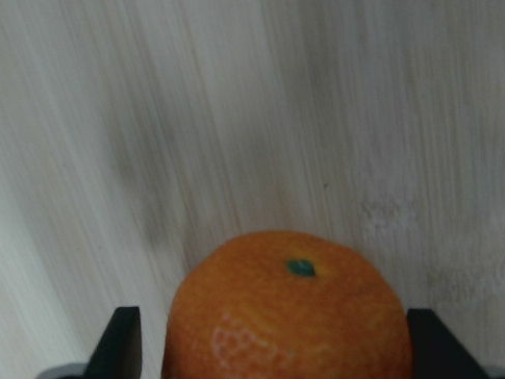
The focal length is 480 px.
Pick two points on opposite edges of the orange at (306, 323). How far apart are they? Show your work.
Real span ≈ 6.3 cm
Edges: (168, 323), (406, 323)
Span in pixels = 406 − 168 = 238 px
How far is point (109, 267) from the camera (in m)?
0.168
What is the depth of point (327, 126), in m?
0.145
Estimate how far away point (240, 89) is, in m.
0.142
